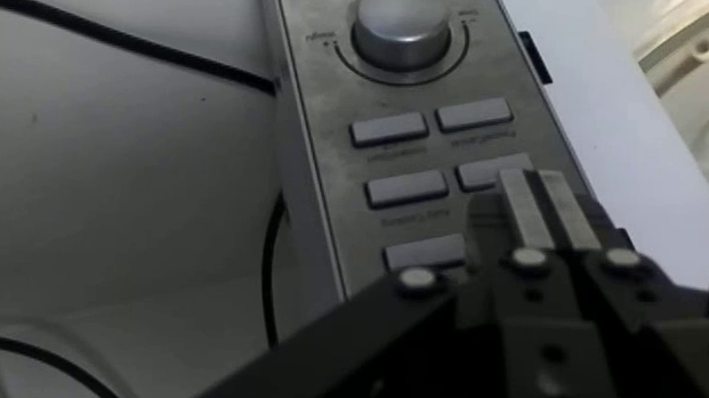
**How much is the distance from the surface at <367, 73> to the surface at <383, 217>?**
54 millimetres.

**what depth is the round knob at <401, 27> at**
245 millimetres.

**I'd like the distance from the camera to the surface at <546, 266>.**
125 millimetres.

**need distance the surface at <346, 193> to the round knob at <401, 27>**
59 millimetres.

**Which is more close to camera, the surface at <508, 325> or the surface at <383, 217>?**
The surface at <508, 325>.

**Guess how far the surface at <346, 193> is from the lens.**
225 millimetres.

